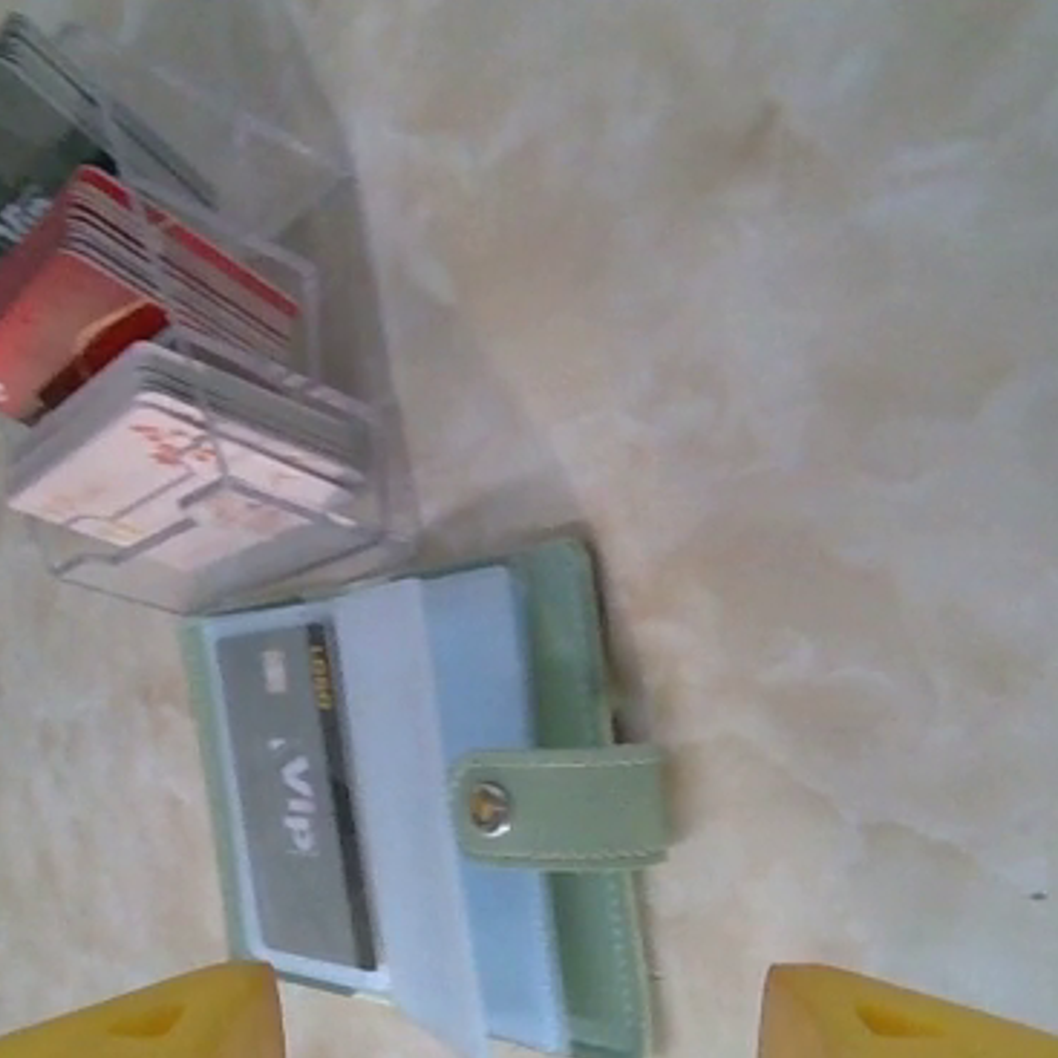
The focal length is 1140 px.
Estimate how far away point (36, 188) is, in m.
0.26
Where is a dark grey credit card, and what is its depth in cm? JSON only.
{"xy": [281, 693], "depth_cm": 28.9}
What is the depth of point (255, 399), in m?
0.24
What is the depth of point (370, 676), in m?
0.26
